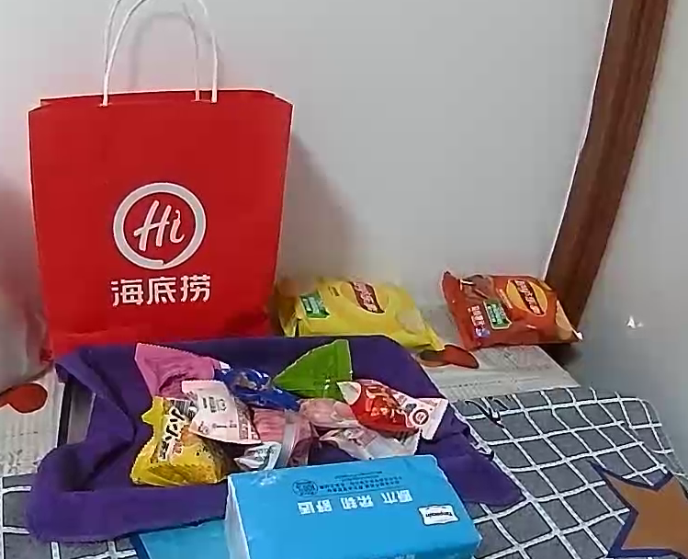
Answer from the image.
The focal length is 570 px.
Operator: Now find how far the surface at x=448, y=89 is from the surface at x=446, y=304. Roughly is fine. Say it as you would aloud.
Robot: thirty centimetres
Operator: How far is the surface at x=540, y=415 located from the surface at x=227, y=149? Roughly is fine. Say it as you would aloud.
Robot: forty-one centimetres
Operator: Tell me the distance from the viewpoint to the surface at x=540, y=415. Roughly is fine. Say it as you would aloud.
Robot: fifty-eight centimetres
